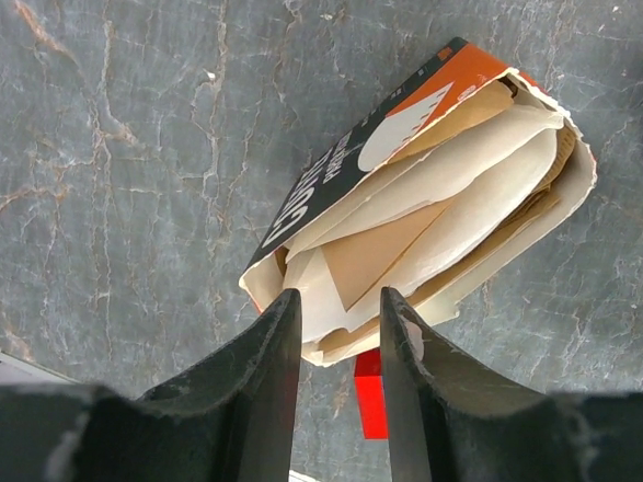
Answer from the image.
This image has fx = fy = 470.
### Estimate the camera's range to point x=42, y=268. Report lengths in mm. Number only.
383

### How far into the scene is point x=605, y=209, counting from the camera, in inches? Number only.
11.4

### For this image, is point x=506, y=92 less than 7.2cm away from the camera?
Nope

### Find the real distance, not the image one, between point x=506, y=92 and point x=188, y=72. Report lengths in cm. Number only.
20.8

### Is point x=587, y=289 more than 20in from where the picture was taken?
Nope

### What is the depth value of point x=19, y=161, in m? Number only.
0.342

